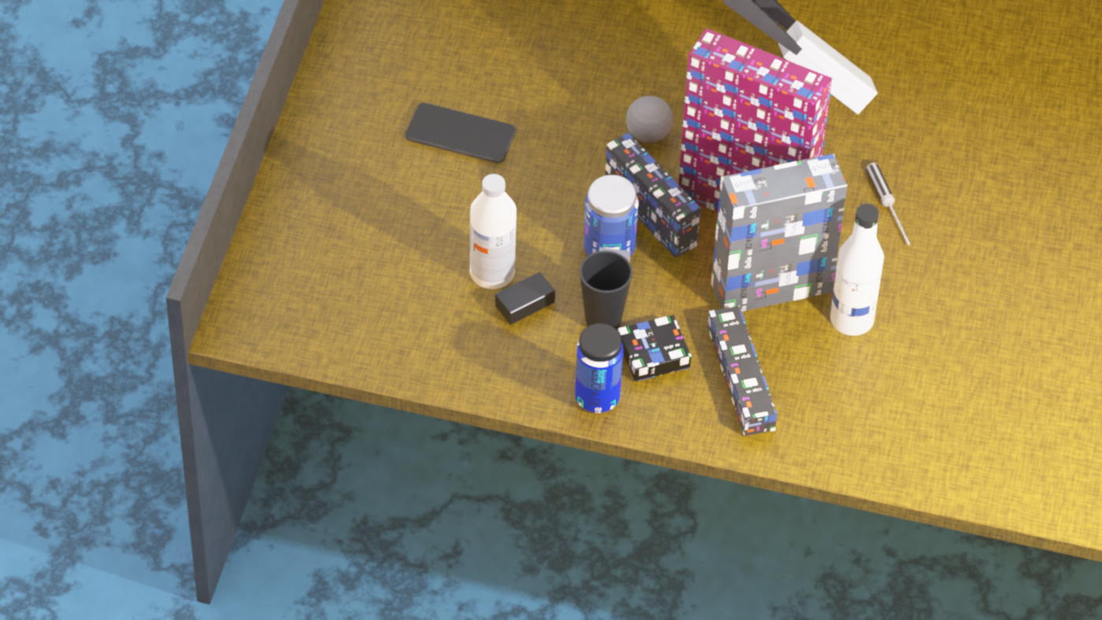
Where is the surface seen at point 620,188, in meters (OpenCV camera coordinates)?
(0.095, -0.166, 4.952)

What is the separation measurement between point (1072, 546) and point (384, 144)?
1.136 meters

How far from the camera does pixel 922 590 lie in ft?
17.862

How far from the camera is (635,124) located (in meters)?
5.114

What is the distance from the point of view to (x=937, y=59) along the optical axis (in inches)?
207.23

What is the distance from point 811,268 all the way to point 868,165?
247 mm

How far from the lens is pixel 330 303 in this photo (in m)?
4.970

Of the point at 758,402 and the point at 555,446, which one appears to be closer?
the point at 758,402

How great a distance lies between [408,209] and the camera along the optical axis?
5.073m

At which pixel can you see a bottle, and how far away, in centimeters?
(493, 235), 489.7 centimeters

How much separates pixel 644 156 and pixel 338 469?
0.832 m

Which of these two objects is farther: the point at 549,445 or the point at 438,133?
the point at 549,445

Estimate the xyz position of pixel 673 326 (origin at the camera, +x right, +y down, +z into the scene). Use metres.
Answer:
(0.166, 0.023, 4.923)

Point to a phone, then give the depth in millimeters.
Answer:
[460, 132], 5149 millimeters

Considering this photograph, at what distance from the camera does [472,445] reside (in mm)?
5587

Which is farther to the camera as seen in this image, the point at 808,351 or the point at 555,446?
the point at 555,446

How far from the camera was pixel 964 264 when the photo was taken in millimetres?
5035

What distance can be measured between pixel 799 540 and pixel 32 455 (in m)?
1.179

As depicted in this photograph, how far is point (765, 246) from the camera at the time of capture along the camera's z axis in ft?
15.986
